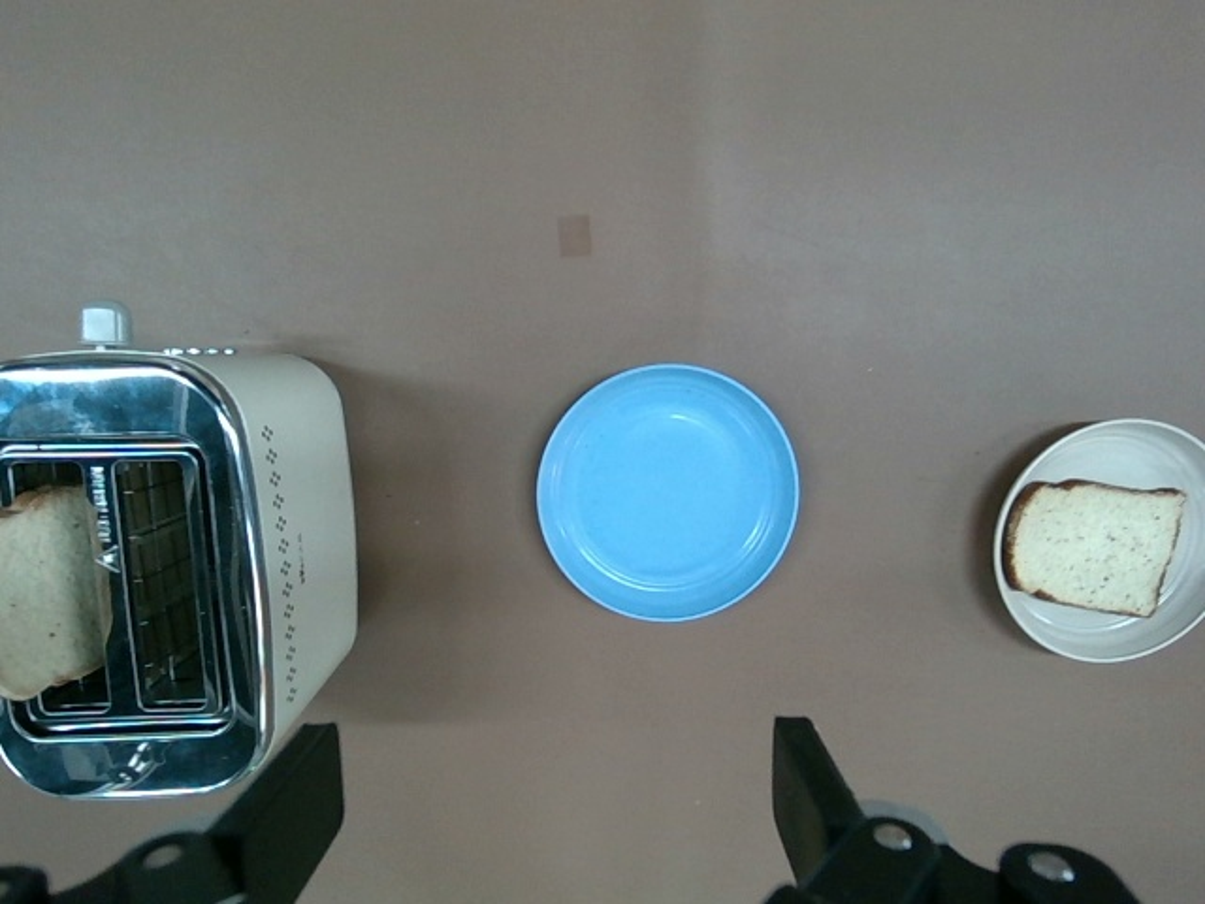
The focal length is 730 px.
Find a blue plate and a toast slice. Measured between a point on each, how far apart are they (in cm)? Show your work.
Blue plate: pixel (667, 488), depth ≈ 56.8 cm
Toast slice: pixel (1089, 545), depth ≈ 57.4 cm
Gap in the image plane ≈ 33.9 cm
Depth gap = 57.4 - 56.8 = 0.6 cm
Total distance = sqrt(gap in the image plane^2 + depth gap^2) = sqrt(33.9^2 + 0.6^2) = 33.9 cm
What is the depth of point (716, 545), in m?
0.57
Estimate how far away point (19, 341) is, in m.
0.54
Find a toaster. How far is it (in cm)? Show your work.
Position in the image: (208, 452)
Opposite edges: (177, 349), (177, 793)
Span in the image = 793 - 349 = 444 px
Physical span ≈ 24.8 cm
Distance = focal length * physical span / span in the image = 730 * 24.8 / 444 = 40.8 cm
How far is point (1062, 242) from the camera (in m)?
0.56
